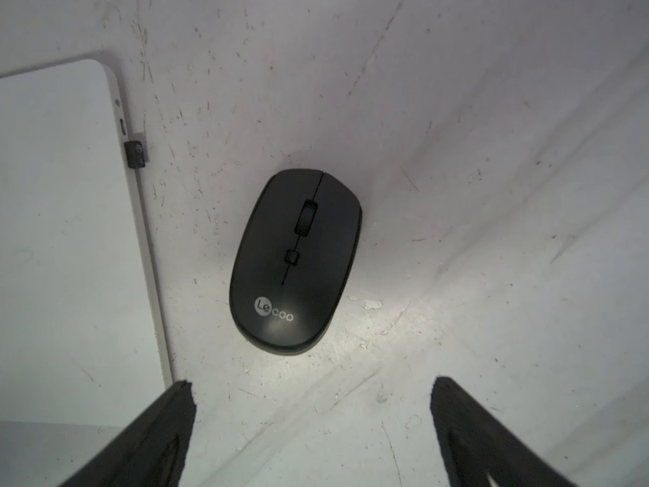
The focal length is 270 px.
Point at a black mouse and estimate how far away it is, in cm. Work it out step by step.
Pixel: (299, 240)
Endpoints: (241, 242), (347, 279)
Size in pixels = √((347 − 241)² + (279 − 242)²) = 112 px
Actual size ≈ 5.6 cm
Depth = focal length × actual size ÷ size in pixels = 270 × 5.6 ÷ 112 = 13.5 cm
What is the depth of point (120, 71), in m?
0.162
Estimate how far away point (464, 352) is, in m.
0.155
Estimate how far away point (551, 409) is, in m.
0.153
